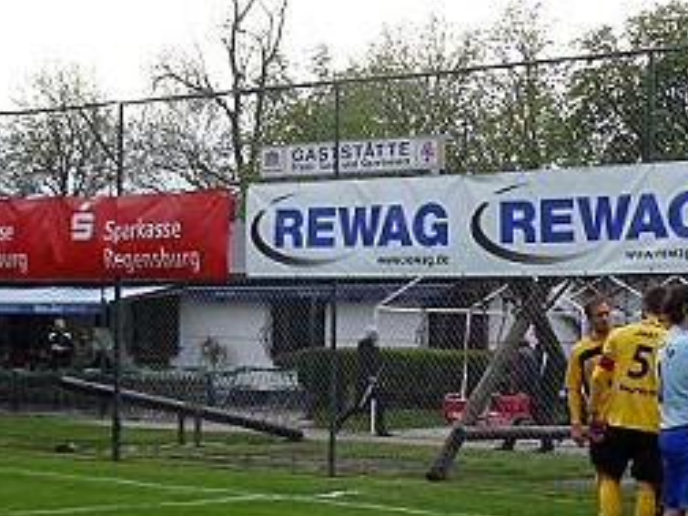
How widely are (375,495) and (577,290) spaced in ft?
20.4

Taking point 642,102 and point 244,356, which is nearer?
point 642,102

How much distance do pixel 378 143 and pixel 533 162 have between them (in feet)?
31.0

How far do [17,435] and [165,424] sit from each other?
5.53 m

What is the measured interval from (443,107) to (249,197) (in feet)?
37.9

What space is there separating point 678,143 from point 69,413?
14.5 meters

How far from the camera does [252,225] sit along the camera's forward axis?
21.1 metres

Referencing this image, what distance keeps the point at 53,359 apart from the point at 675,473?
30393 mm

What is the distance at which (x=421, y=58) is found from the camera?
61.0m

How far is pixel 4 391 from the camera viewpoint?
110 feet

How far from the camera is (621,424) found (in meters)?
11.7

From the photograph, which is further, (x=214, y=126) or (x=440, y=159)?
(x=214, y=126)

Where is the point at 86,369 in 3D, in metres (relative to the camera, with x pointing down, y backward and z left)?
(2.20, -34.20, 5.03)

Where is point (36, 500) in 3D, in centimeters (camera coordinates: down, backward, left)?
(225, -1617, 284)

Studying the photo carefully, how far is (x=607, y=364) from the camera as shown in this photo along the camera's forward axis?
39.4 ft

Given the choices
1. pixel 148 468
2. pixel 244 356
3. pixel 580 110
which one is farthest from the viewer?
pixel 244 356

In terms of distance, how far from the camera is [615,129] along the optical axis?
82.9ft

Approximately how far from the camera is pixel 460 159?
1077 inches

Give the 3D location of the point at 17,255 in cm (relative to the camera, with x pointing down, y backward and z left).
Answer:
(-2, -2428, 448)

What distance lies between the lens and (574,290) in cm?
2239

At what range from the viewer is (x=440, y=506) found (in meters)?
16.1

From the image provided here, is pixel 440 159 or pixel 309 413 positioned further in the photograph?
pixel 309 413

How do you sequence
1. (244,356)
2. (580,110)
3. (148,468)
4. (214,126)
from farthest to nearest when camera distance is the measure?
(214,126) > (244,356) > (580,110) > (148,468)
